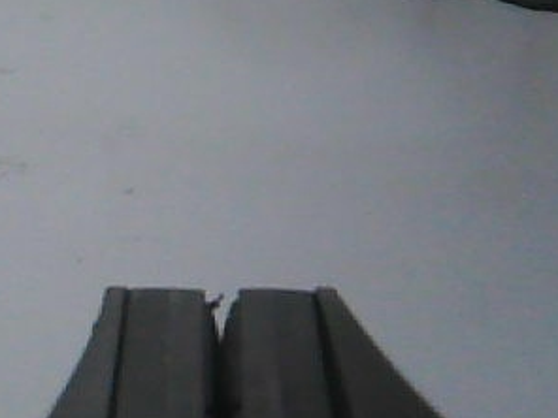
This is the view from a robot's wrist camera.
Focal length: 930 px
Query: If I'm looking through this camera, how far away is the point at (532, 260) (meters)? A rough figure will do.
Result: 1.86 meters
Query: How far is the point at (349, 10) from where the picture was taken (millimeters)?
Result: 3101 millimeters
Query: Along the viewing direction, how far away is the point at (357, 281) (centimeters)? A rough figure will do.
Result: 174 centimeters
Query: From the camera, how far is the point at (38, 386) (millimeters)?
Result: 1419 millimeters
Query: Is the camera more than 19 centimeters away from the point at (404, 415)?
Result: no
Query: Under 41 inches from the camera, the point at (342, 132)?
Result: no
